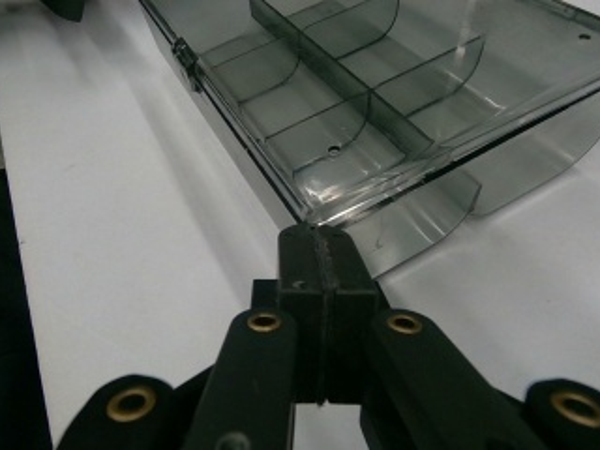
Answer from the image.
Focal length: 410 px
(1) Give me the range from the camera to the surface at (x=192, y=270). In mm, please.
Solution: 157
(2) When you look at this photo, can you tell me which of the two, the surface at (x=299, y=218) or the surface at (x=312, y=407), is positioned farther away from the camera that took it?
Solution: surface at (x=312, y=407)
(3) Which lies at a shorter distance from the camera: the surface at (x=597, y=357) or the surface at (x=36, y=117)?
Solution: surface at (x=597, y=357)
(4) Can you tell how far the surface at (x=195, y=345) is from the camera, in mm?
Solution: 139
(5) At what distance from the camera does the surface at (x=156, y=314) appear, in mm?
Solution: 148
